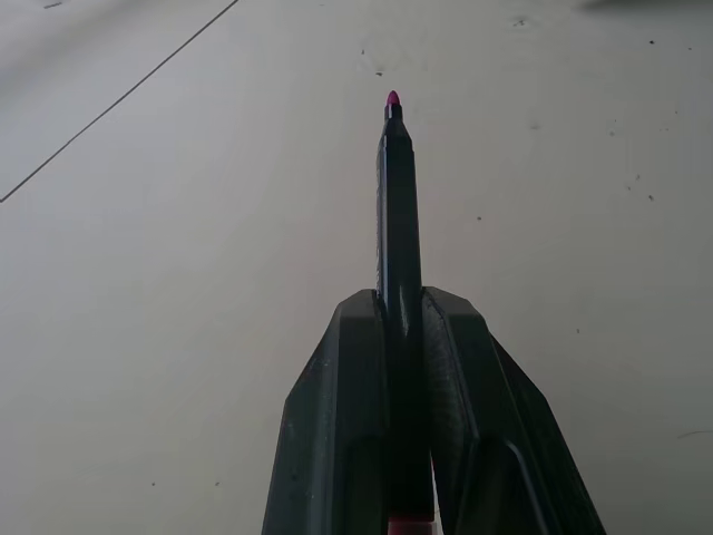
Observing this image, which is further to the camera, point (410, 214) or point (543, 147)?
point (543, 147)

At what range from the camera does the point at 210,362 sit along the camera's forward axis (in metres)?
0.133

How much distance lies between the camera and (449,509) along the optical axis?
0.214 feet

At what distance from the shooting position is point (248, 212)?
0.163m

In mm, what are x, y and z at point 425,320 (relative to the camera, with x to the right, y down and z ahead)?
(13, 10, 85)

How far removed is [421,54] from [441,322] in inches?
6.62

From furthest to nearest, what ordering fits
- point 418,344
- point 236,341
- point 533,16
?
point 533,16 → point 236,341 → point 418,344

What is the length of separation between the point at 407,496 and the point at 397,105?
90mm

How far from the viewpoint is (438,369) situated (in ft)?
0.238

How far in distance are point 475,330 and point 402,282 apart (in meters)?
0.022

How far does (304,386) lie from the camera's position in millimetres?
68

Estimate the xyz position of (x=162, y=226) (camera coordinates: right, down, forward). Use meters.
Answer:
(-0.073, -0.016, 0.165)

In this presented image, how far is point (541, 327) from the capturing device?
4.83 inches

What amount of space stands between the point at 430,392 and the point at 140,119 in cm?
19.4

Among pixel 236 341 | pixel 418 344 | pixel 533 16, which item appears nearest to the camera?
pixel 418 344

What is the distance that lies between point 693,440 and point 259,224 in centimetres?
14.1

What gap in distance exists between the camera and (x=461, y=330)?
7.2 cm

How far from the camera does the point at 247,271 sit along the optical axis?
14.9cm

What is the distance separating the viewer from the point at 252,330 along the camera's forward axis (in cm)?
13.7

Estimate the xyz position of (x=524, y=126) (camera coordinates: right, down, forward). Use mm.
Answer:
(65, -56, 170)

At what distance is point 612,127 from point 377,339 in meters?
0.148

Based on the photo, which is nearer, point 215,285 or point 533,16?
point 215,285

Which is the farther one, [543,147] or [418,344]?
[543,147]
